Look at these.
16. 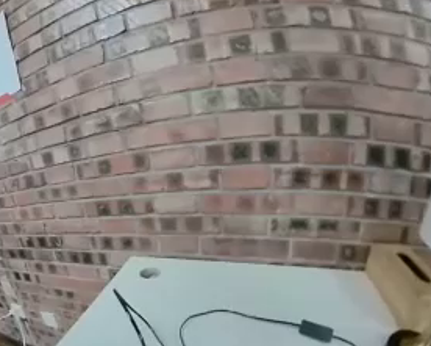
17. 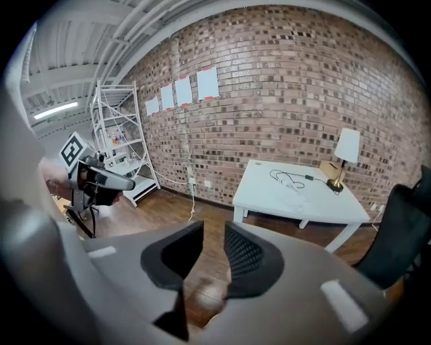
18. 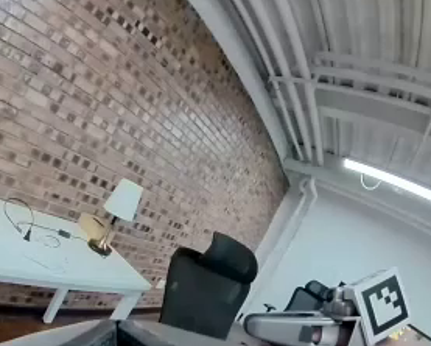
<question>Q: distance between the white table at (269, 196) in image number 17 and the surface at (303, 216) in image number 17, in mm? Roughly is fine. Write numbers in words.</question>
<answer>one hundred eighty-seven millimetres</answer>
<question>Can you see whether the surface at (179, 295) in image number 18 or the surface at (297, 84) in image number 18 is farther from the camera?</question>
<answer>the surface at (297, 84) in image number 18</answer>
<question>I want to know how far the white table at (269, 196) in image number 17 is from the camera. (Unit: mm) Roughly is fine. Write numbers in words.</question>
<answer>four hundred seventy-one millimetres</answer>
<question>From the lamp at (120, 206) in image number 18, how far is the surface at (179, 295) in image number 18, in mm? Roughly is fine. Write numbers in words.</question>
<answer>four hundred seventy-nine millimetres</answer>
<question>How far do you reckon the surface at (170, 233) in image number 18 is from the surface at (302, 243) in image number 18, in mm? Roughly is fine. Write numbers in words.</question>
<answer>two thousand five hundred six millimetres</answer>
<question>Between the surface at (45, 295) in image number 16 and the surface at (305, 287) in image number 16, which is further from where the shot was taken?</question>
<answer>the surface at (45, 295) in image number 16</answer>
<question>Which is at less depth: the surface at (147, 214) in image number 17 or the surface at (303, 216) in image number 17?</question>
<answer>the surface at (303, 216) in image number 17</answer>
